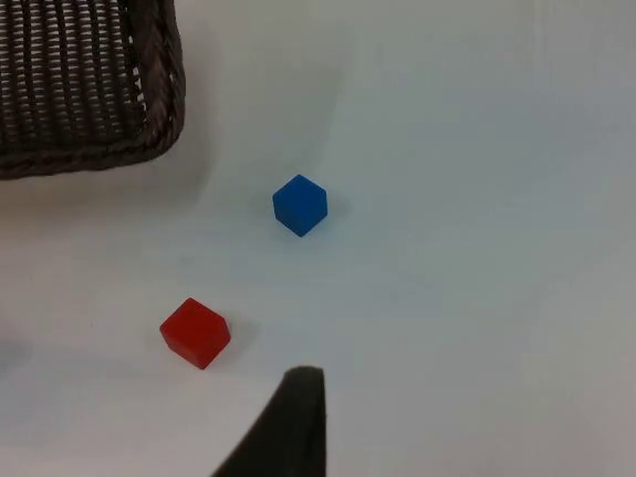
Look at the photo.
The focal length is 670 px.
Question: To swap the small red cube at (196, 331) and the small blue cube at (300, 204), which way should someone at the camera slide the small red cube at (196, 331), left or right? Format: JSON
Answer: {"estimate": "right"}

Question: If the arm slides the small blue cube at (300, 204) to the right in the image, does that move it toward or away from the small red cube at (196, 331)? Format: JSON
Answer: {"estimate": "away from"}

